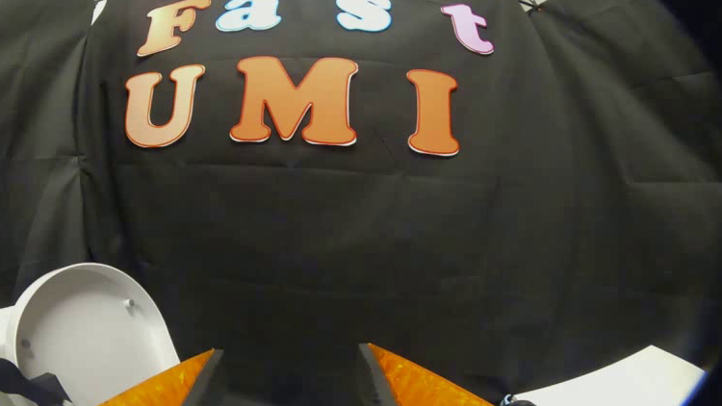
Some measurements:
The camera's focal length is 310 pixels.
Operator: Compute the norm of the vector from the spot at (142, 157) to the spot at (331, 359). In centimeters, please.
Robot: Approximately 117.0 cm.
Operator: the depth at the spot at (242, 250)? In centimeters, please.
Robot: Approximately 100.8 cm.
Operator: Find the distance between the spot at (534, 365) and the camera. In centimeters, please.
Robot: Approximately 107.0 cm.
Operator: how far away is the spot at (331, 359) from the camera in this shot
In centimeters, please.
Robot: Approximately 103.3 cm.
